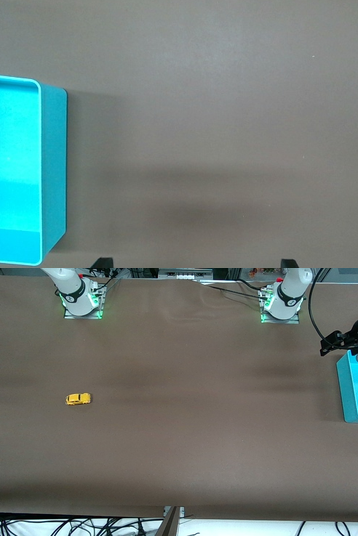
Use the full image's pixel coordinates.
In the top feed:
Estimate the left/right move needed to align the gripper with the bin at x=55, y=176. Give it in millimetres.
Close to 285 millimetres to the left.

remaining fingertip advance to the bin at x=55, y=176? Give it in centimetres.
34.7 centimetres more.

